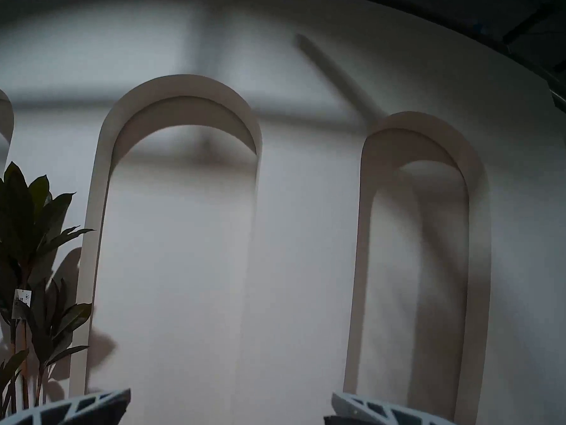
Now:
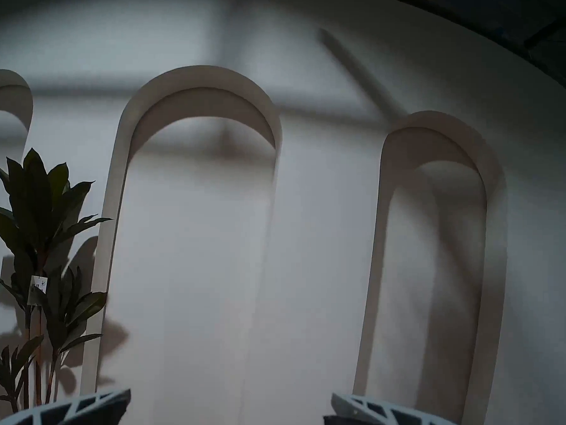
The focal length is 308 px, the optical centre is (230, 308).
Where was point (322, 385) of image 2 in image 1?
[312, 388]
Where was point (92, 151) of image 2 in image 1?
[73, 163]
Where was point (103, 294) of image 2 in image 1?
[89, 306]
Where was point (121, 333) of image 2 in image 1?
[108, 344]
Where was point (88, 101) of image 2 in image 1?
[69, 113]
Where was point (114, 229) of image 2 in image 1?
[97, 240]
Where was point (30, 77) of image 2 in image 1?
[11, 91]
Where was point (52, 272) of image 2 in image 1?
[36, 285]
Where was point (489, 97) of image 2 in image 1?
[468, 94]
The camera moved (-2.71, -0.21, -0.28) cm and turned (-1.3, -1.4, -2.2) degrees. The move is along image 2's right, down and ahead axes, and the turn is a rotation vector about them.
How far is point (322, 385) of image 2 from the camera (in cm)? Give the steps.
In image 1: (312, 388)
Lens distortion: small
With the camera's turn undone = (312, 388) rotated by (1.3, 1.4, 2.2) degrees = (317, 384)
Parallax in x = 317 - 322 = -5 px, too small to triangulate
Estimated depth ≈ 143.8 cm
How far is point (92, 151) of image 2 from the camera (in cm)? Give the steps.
In image 1: (73, 163)
Lens distortion: too large to triangulate
Estimated depth ≈ 140.2 cm
